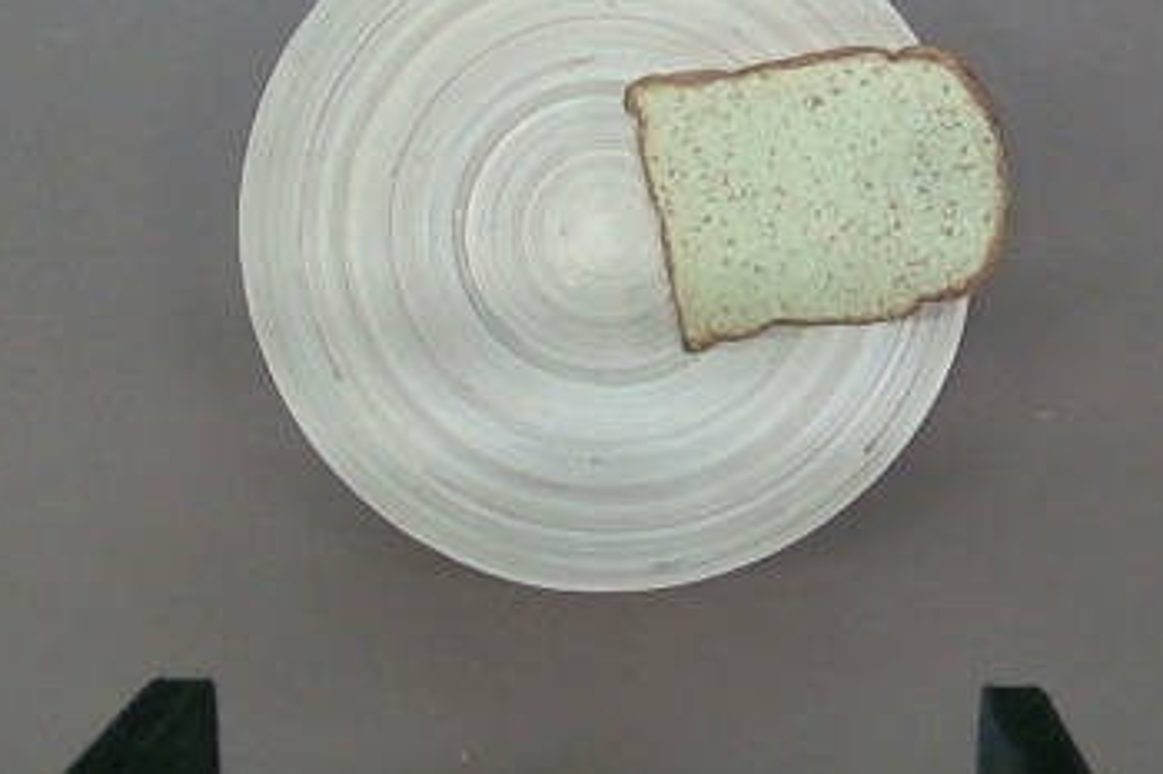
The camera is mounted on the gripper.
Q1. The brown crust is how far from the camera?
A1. 0.489 metres

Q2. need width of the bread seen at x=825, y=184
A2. 0.139 metres

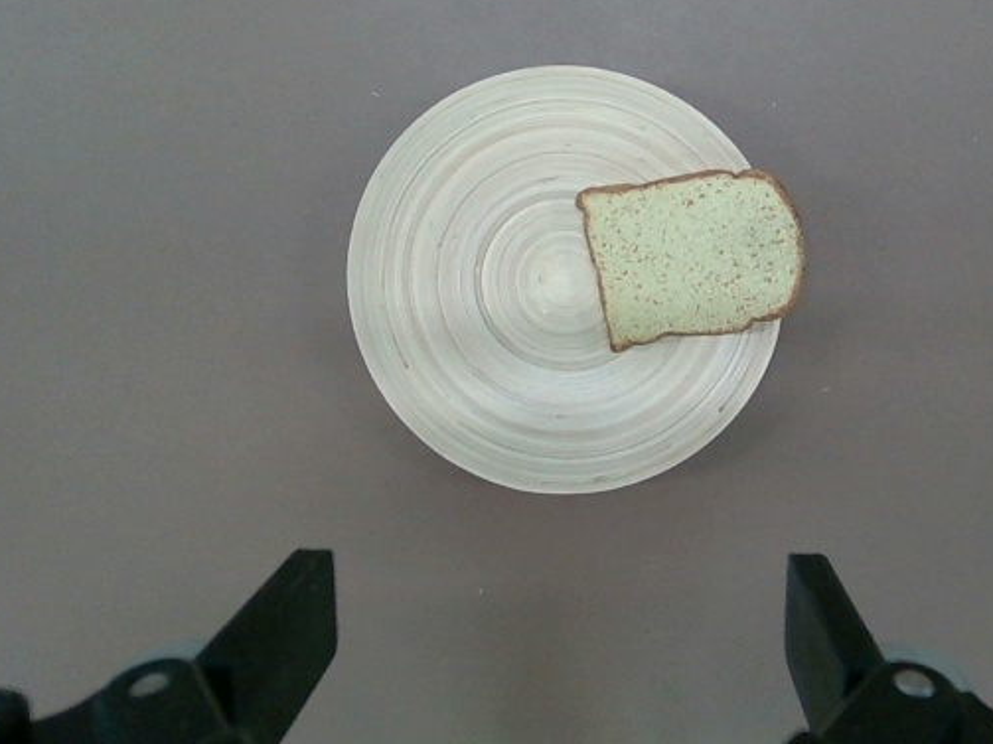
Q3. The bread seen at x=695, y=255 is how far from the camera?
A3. 0.509 metres

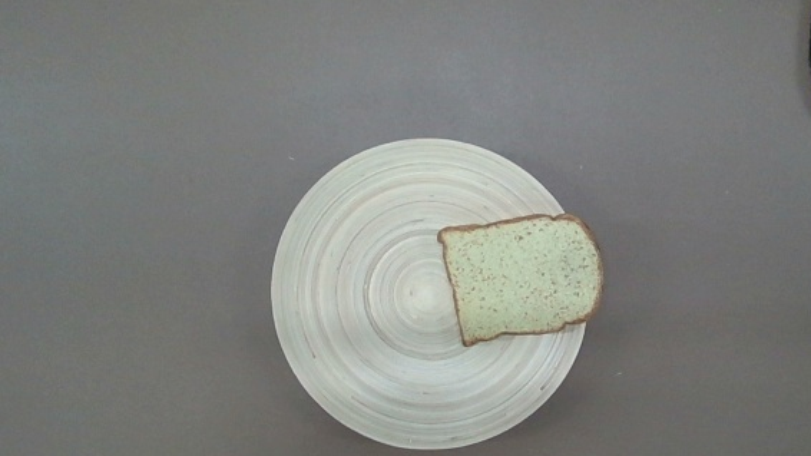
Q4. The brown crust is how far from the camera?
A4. 0.510 metres

